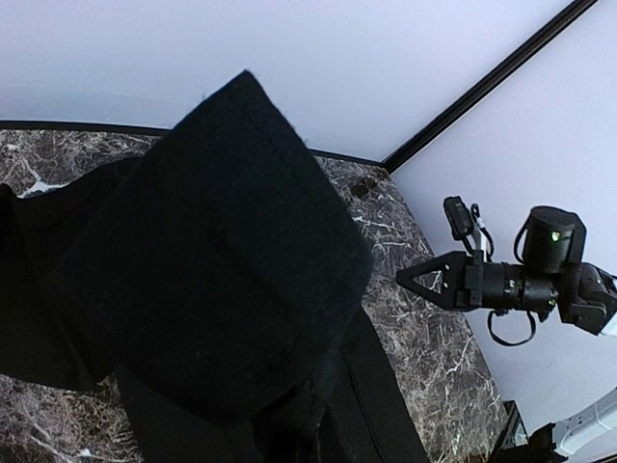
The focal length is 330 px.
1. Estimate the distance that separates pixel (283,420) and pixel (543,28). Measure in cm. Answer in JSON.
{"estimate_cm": 91}
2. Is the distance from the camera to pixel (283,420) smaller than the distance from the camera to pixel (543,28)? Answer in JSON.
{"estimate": true}
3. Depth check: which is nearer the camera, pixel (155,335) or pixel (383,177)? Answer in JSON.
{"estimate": "pixel (155,335)"}
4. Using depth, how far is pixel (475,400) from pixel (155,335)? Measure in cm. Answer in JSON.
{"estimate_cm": 69}
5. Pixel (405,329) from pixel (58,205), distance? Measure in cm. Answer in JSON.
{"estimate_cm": 52}
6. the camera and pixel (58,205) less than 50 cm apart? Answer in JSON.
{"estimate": true}
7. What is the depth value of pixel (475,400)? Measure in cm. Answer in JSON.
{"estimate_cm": 54}
